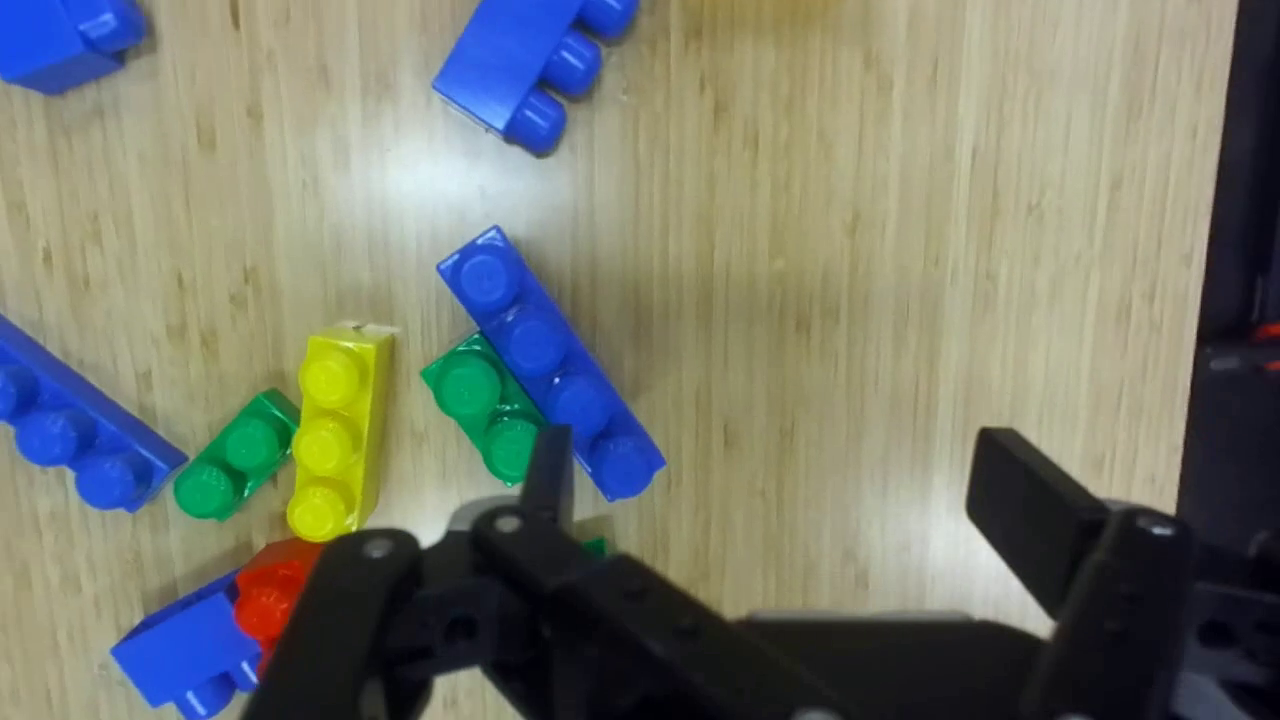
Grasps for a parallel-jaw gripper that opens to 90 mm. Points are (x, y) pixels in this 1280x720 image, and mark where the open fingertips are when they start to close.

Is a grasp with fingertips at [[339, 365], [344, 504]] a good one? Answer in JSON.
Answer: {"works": false, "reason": "too_narrow"}

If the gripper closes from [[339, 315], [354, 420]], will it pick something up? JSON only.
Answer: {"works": false, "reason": "finger_hits_object"}

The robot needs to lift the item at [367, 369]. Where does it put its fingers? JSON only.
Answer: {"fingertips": [[286, 422], [397, 434]]}

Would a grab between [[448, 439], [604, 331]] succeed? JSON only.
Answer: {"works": true}

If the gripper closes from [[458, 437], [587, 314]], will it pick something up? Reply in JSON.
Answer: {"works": true}

